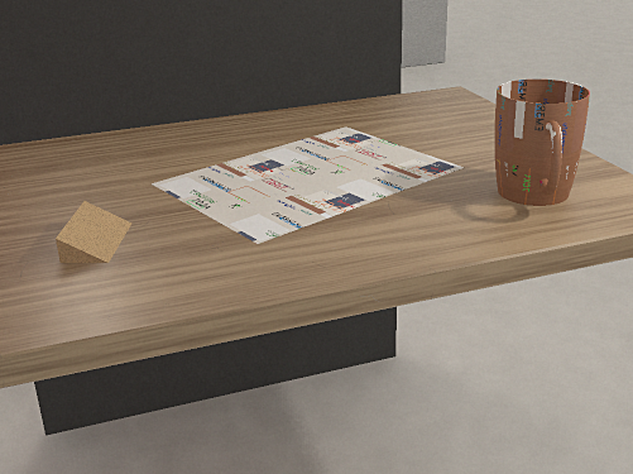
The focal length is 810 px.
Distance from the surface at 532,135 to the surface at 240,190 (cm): 31.9
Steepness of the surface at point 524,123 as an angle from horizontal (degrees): 89
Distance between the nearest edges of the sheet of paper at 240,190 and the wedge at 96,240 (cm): 6.8
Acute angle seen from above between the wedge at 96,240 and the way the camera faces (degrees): 4
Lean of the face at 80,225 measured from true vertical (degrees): 61
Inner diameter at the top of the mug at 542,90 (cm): 9.0
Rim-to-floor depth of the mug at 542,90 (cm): 10.9
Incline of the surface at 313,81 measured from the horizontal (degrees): 90
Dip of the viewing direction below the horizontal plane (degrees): 26
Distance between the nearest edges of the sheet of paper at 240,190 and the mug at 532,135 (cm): 6.0
